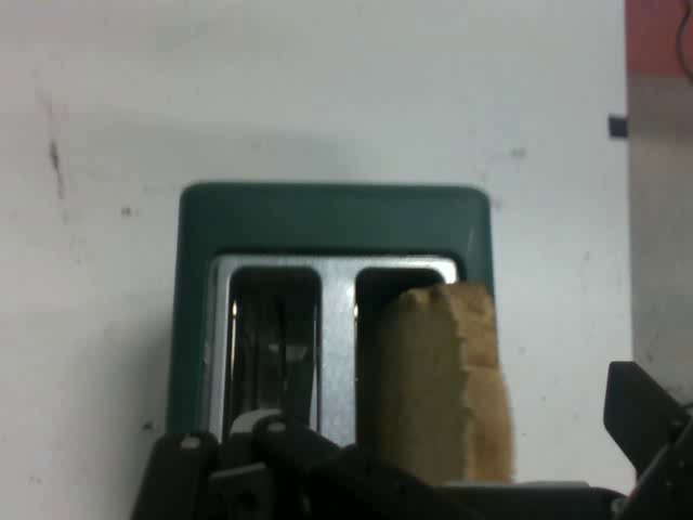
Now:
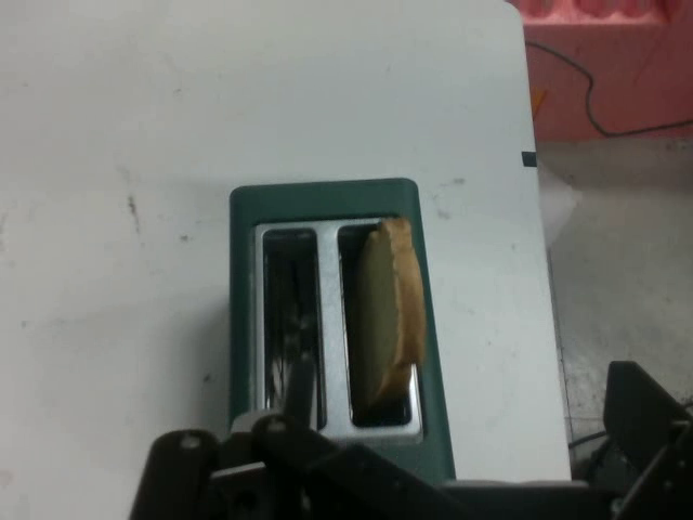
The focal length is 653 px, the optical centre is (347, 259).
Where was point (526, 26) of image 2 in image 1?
out of view
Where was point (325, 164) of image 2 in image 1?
[332, 113]
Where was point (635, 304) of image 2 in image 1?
[670, 274]
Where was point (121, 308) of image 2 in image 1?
[32, 310]
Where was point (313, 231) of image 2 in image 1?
[315, 272]
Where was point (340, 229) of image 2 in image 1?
[360, 272]
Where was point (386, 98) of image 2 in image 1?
[423, 19]
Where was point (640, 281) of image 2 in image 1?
[679, 246]
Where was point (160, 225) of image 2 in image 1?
[93, 190]
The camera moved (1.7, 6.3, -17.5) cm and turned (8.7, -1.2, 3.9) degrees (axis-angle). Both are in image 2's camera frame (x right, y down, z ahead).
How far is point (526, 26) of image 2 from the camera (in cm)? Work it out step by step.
In image 1: out of view, so can't triangulate
Depth ≈ 106.6 cm
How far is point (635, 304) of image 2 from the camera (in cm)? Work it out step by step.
In image 1: (670, 274)
Lens distortion: small
With the camera's turn undone = (670, 274) rotated by (-8.7, 1.2, -3.9) degrees = (695, 352)
Disparity in x = 695 − 635 = 60 px
Pixels from centre = 695 − 347 = 348 px
Depth = (focal length × move right − pixels from centre × move ahead) ÷ disparity = (653 × 1.7 − 348 × (-17.5)) ÷ 60 = (1110.1 − (-6090)) ÷ 60 = 7200.1 ÷ 60 = 120.0 cm
